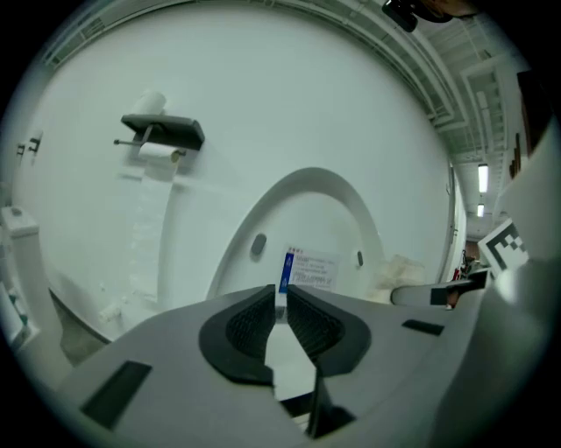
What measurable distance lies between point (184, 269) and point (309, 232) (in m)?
0.381

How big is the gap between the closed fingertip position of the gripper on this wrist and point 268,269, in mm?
125

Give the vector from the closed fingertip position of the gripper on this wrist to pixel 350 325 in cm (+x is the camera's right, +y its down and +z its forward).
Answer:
(2.5, -0.4, -6.0)

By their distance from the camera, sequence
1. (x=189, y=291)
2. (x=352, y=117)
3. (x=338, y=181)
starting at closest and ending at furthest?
(x=338, y=181) < (x=189, y=291) < (x=352, y=117)

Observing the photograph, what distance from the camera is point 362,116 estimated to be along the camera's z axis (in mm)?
480

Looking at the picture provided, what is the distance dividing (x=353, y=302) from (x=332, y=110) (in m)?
0.658

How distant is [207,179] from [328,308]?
16.04 inches

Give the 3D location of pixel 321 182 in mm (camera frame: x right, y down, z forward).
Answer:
(92, -93, 290)

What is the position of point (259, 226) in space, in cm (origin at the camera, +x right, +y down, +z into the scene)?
(-3.9, 0.6, 23.1)

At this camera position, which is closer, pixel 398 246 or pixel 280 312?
pixel 280 312

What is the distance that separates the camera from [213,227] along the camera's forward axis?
358 millimetres

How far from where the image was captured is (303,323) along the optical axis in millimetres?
82

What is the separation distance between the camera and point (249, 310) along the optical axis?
0.070 metres

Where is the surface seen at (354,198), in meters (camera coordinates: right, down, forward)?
(0.182, -0.062, 0.303)

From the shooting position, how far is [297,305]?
9.1 centimetres

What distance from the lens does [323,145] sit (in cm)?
43.2

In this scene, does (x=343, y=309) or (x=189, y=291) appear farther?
(x=189, y=291)

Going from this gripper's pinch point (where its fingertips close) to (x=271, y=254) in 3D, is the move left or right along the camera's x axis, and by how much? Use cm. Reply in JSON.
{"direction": "left", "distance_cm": 2.6}

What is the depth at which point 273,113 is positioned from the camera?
378 mm

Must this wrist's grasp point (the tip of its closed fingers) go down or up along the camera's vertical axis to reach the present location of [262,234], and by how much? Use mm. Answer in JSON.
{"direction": "up", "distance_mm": 35}

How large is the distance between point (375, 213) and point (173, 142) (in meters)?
0.806

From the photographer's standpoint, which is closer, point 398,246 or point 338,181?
point 338,181

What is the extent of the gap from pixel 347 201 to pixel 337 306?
0.301 m

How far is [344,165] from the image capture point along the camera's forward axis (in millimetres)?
461

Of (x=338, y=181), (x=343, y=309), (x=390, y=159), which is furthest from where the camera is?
(x=390, y=159)

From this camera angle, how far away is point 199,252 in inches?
13.80

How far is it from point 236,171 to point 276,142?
0.535 ft
